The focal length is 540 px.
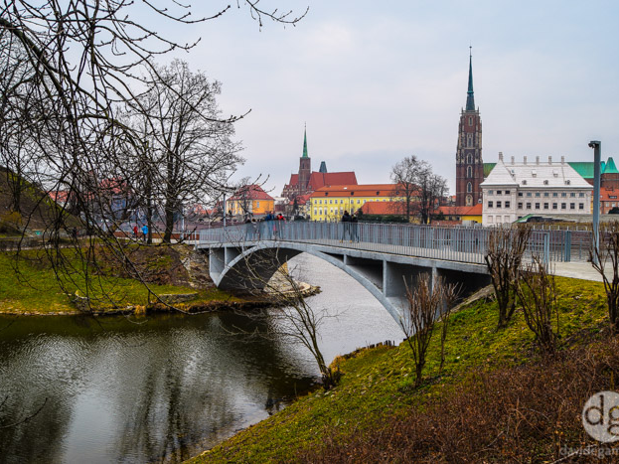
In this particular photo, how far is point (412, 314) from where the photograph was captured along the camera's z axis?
27.4 ft

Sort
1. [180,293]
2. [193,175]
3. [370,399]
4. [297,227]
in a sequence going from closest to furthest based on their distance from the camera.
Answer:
[193,175] < [370,399] < [297,227] < [180,293]

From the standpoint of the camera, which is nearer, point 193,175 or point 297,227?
point 193,175

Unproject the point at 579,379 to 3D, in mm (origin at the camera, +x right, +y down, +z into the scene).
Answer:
(2442, 1329, 4898)

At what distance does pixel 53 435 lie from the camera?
11041mm

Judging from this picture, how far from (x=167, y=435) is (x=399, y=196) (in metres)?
55.0

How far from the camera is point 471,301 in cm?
1106

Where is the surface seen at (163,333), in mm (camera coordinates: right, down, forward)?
(-5380, 3735, 20066)

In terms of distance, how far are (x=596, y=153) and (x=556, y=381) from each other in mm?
7954

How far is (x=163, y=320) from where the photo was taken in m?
22.7

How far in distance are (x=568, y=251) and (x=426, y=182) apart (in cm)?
4154

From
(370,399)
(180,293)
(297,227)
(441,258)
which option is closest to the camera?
(370,399)

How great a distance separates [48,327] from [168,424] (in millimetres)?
11304

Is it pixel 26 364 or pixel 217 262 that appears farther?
pixel 217 262

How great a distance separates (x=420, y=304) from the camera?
26.6 feet

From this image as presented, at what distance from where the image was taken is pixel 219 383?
14.5 m

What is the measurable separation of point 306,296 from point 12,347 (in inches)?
574

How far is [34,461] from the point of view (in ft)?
32.5

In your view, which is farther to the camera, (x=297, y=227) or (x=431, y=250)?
(x=297, y=227)

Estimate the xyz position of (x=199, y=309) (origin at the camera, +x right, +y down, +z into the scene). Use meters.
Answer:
(-5.31, 3.73, 26.21)

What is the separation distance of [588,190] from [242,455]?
252 feet

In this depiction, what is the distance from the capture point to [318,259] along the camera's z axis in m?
48.7

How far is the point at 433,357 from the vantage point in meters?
8.98
